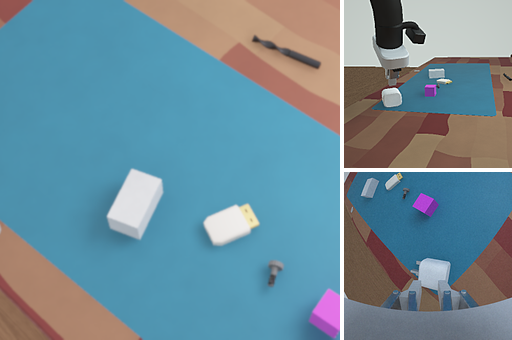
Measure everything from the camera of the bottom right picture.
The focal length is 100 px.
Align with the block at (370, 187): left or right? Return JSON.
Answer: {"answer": "left"}
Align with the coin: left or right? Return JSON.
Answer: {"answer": "left"}
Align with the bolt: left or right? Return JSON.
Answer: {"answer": "left"}
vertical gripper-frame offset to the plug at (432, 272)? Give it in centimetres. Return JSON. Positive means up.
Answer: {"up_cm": 0.8}
